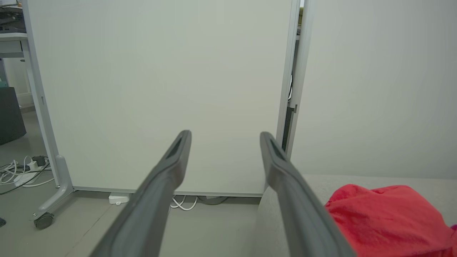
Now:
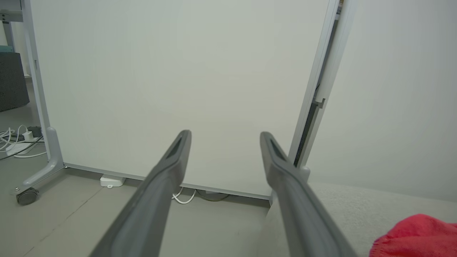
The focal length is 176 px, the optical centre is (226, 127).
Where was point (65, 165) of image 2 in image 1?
[74, 188]
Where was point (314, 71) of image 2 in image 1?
[285, 82]
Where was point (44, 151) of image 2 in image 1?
[51, 178]
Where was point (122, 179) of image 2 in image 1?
[129, 195]
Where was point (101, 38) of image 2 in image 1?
[101, 72]
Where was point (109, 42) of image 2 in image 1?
[108, 75]
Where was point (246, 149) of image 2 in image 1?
[237, 154]
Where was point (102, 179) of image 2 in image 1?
[110, 197]
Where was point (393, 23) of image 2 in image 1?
[344, 37]
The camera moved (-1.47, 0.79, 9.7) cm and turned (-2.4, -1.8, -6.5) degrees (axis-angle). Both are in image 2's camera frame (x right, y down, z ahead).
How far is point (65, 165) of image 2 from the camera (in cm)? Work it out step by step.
In image 1: (74, 188)
Lens distortion: too large to triangulate
Depth ≈ 75.5 cm
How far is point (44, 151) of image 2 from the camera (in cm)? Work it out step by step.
In image 1: (51, 178)
Lens distortion: too large to triangulate
Depth ≈ 92.8 cm
